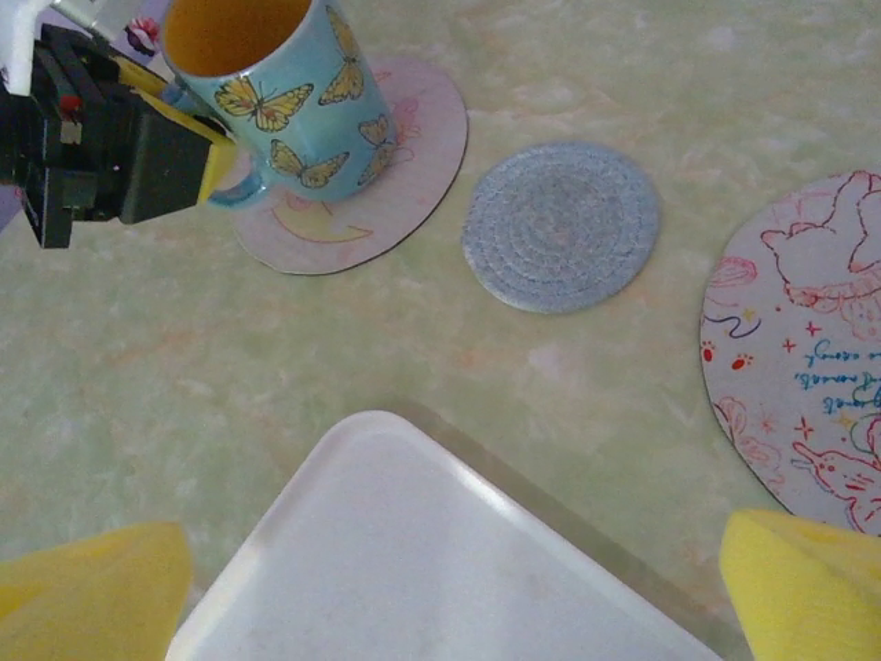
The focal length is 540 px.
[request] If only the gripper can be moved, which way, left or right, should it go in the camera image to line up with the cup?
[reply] left
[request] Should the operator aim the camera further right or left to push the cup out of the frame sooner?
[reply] right
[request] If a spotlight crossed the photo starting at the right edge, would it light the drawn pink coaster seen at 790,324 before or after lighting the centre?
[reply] before
